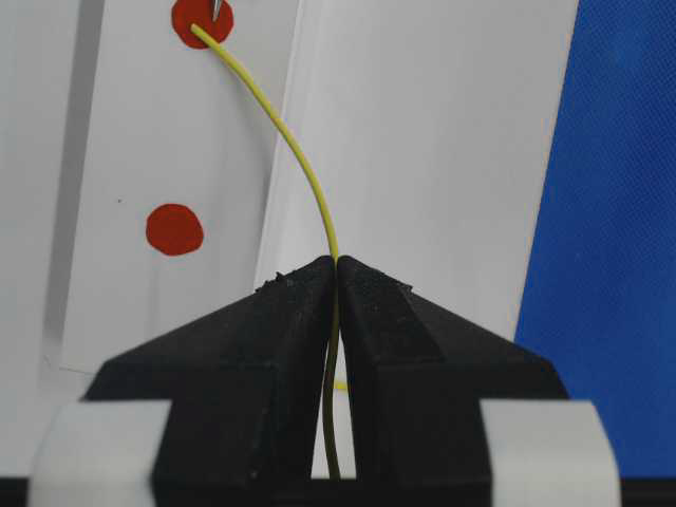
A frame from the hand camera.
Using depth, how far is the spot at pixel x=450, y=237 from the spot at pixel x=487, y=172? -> 1.0 in.
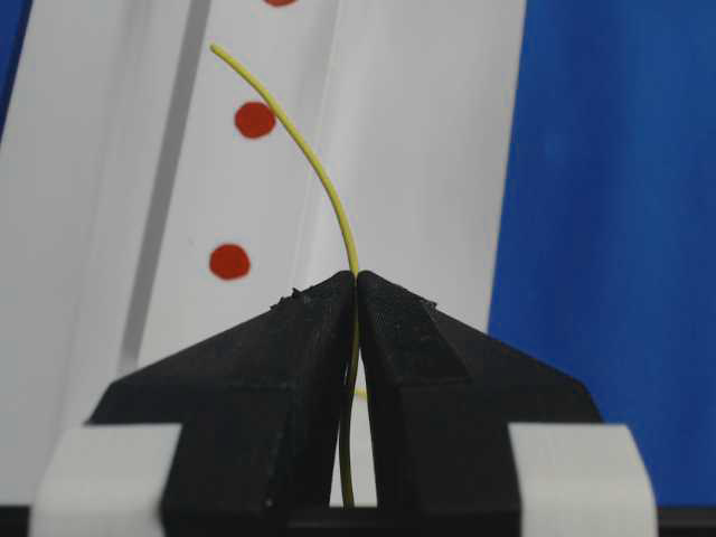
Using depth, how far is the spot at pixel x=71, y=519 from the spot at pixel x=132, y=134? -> 10.8 in.
